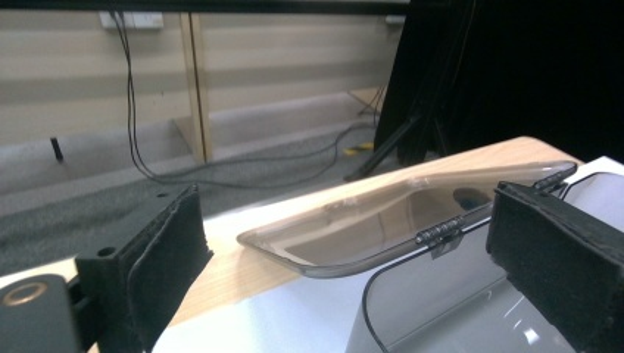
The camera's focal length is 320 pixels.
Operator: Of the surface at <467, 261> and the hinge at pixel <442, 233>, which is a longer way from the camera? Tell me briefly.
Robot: That would be the surface at <467, 261>.
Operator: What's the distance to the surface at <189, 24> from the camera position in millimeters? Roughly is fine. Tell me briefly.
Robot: Depth: 1074 mm.
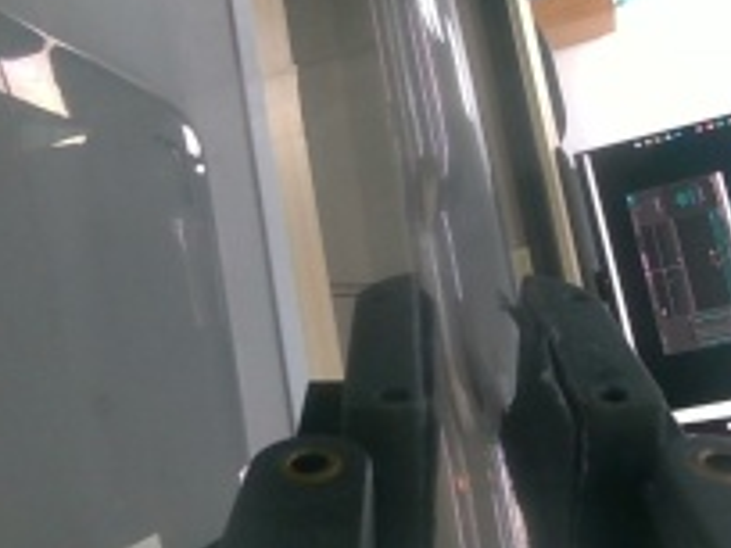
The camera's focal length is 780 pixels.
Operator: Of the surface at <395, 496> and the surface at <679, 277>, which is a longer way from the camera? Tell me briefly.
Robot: That would be the surface at <679, 277>.
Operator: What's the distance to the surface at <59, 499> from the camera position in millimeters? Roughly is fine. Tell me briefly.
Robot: Depth: 203 mm.
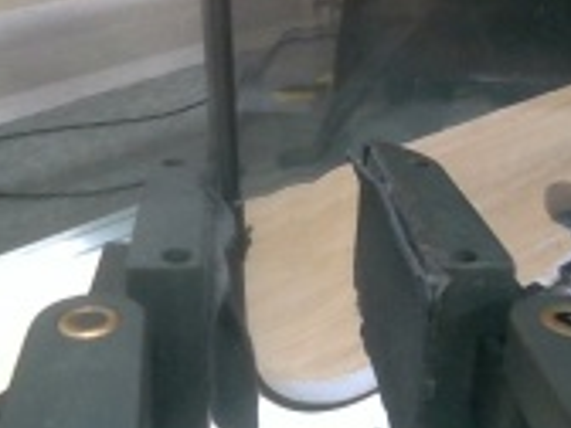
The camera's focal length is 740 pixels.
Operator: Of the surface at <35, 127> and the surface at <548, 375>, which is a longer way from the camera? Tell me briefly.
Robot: That would be the surface at <35, 127>.
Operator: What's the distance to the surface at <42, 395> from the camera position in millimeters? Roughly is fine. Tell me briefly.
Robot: Depth: 61 mm.
